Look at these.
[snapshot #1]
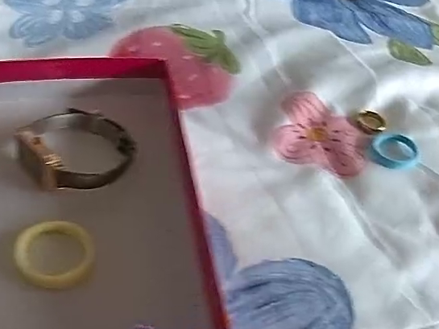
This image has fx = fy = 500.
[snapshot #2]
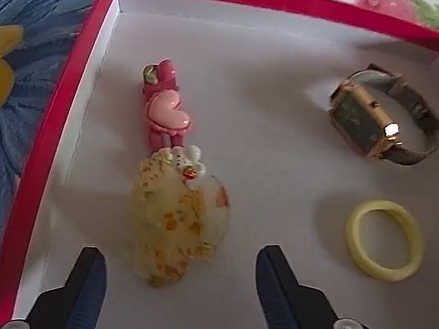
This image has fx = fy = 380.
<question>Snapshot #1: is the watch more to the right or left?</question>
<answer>left</answer>
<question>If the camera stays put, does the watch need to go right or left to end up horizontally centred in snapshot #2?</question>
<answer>left</answer>
